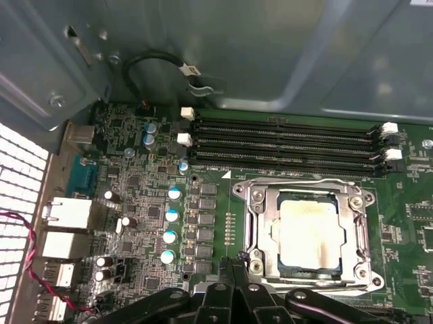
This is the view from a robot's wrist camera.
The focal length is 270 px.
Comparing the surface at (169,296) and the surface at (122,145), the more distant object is the surface at (122,145).
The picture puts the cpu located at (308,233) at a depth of 178 mm.
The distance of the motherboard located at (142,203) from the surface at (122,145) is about 47 mm.
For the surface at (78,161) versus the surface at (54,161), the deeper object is the surface at (78,161).
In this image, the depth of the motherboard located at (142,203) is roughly 188 mm.
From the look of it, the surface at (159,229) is 183 mm from the camera.
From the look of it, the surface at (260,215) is 183 mm from the camera.
